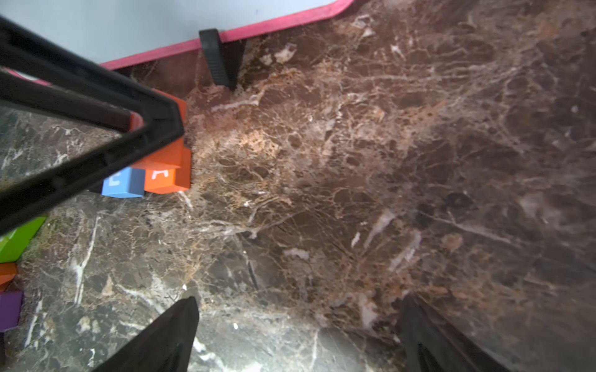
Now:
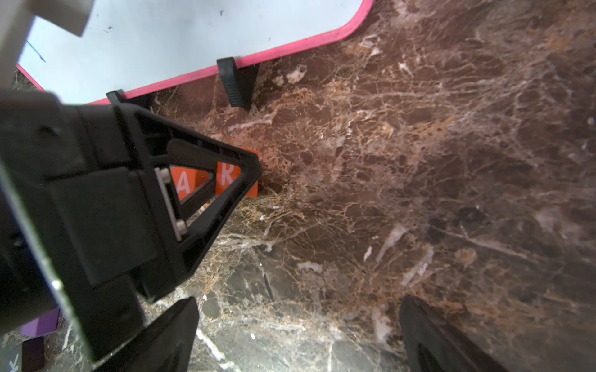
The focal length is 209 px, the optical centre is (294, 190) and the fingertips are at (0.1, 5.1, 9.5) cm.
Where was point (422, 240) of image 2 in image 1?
[410, 226]
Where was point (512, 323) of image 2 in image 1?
[495, 306]
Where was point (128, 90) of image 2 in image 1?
[99, 62]
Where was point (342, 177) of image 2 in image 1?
[331, 161]
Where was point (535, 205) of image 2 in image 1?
[519, 191]
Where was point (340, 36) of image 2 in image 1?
[332, 13]
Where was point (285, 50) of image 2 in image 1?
[274, 25]
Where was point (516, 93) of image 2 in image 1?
[506, 79]
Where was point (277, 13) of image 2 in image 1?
out of view
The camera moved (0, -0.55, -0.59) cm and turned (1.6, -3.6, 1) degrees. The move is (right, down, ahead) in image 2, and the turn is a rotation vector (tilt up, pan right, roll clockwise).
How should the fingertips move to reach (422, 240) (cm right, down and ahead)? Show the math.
Match in image 1: (410, 226)
Lens distortion: small
Corrected for the turn = (410, 226) rotated by (-1.6, 3.6, -1) degrees = (429, 231)
Disparity in y = 231 - 240 = -9 px, too small to triangulate
Depth ~ 11.1 cm
Right of the camera ~ 6.8 cm
Down from the camera ~ 2.5 cm
From the fingertips = (right, down, depth) - fingertips = (6.8, 2.5, 11.1) - (0.1, 5.1, 9.5) = (6.7, -2.6, 1.6) cm
Would closing now pinch that exact spot? no
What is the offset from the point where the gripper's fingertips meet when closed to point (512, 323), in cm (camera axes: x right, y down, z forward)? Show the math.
Match in image 1: (495, 306)
Lens distortion: small
Corrected for the turn = (495, 306) rotated by (-1.6, 3.6, -1) degrees = (528, 318)
Disparity in x = 528 - 512 = 16 px
Pixels from centre = 528 - 294 = 234 px
Depth = (focal length * move right - pixels from centre * move ahead) / disparity = (209 * 0 - 234 * (-0.59)) / 16 = (0 - (-138.06)) / 16 = 138.06 / 16 = 8.6 cm
Right of the camera ~ 9.0 cm
Down from the camera ~ 5.1 cm
From the fingertips = (right, down, depth) - fingertips = (9.0, 5.1, 8.6) - (0.1, 5.1, 9.5) = (8.9, 0.0, -0.9) cm
Would closing now pinch that exact spot? no
